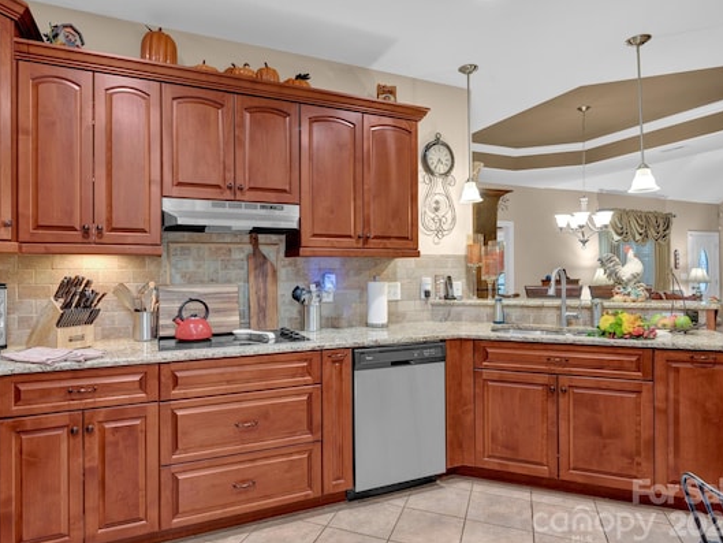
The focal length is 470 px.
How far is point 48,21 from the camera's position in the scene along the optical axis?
8.24 ft

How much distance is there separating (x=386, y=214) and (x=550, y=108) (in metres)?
3.04

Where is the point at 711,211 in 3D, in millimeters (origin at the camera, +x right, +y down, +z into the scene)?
(7633, -1321, 10790)

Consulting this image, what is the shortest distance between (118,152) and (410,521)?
241 cm

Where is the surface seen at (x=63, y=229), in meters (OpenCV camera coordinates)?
(-1.45, -0.21, 2.23)

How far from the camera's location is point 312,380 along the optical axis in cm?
252

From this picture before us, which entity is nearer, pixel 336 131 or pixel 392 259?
pixel 336 131

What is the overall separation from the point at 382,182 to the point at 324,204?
0.44 meters

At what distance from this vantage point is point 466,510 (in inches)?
103

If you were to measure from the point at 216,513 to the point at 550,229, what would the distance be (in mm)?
8109

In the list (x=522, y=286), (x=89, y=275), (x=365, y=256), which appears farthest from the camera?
(x=522, y=286)

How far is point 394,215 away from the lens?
3150 millimetres

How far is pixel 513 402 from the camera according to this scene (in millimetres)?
2866

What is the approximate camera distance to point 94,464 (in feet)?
6.66

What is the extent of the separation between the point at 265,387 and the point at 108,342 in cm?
94

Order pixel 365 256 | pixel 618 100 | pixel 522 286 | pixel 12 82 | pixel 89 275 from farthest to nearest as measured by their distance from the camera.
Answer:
pixel 522 286 > pixel 618 100 > pixel 365 256 > pixel 89 275 > pixel 12 82

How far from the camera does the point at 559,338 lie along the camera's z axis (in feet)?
9.07

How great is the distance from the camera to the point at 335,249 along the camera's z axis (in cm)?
295

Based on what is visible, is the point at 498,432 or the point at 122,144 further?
the point at 498,432

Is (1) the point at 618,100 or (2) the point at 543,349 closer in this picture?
(2) the point at 543,349

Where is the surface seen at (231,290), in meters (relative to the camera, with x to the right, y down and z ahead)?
(-0.79, 0.12, 2.83)

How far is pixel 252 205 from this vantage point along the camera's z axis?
8.70 ft

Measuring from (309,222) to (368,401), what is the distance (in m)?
1.10
